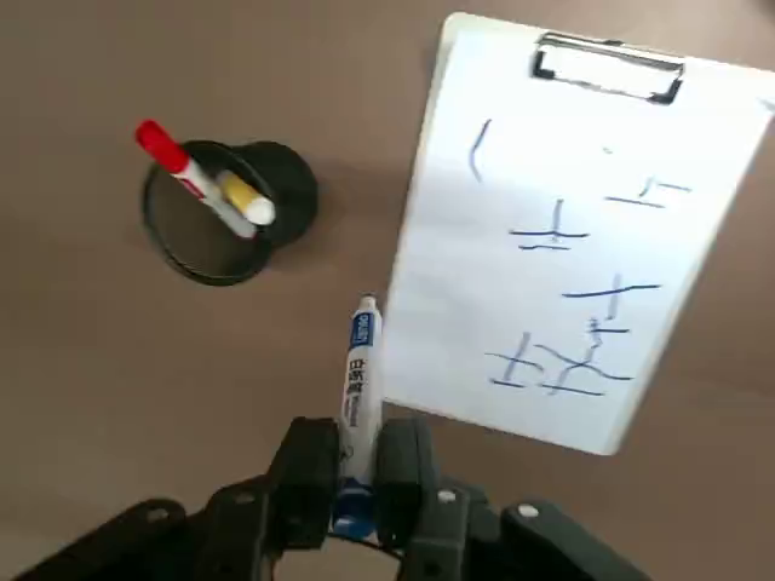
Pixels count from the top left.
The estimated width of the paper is 22.0 centimetres.
